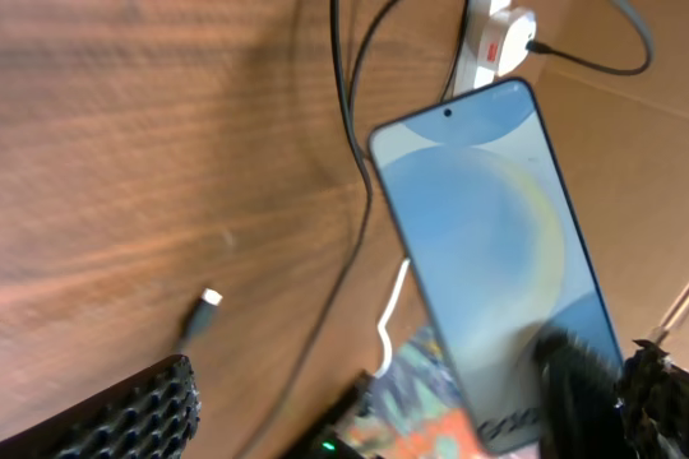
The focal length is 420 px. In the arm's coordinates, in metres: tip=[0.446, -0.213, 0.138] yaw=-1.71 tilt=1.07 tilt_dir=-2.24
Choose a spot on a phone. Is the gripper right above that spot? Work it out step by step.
Phone: at (467, 170)
Going straight down, the gripper lands at: (37, 142)
Offset right in the picture ≈ 0.099 m
Offset up in the picture ≈ -0.028 m
Picture right, in the arm's axes = (cos(yaw), sin(yaw)) = (cos(-1.71), sin(-1.71)) = (-0.139, -0.990)
Picture up, in the arm's axes = (-sin(yaw), cos(yaw)) = (0.990, -0.139)
Move = offset right × picture right + offset up × picture up = 0.099 × (-0.139, -0.990) + (-0.028) × (0.990, -0.139) = (-0.041, -0.094) m
New position = tip + move = (0.446, -0.213) + (-0.041, -0.094) = (0.405, -0.307) m
Length of the move = √((-0.041)² + (-0.094)²) = 0.103 m
Lined up (within 0.02 m)? 0.103 ≥ 0.02, so no
